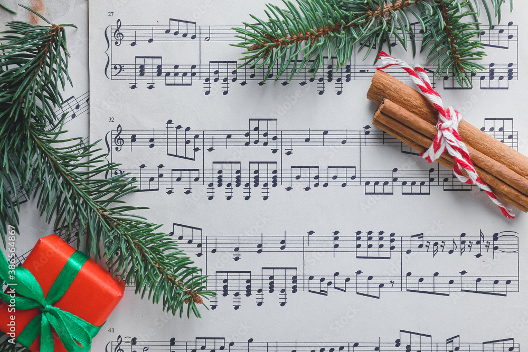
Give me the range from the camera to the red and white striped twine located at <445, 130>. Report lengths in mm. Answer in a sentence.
The estimated depth of the red and white striped twine located at <445, 130> from the camera is 182 millimeters.
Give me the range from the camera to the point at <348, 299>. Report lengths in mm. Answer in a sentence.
The estimated depth of the point at <348, 299> from the camera is 194 millimeters.
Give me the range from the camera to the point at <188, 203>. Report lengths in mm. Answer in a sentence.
The estimated depth of the point at <188, 203> from the camera is 196 millimeters.
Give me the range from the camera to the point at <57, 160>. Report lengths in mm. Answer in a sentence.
The estimated depth of the point at <57, 160> from the camera is 179 millimeters.
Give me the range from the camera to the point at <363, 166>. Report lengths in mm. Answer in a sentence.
The estimated depth of the point at <363, 166> from the camera is 196 millimeters.
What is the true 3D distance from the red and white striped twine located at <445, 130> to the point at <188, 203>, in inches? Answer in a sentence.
A straight line from the red and white striped twine located at <445, 130> to the point at <188, 203> would be 4.6 inches long.
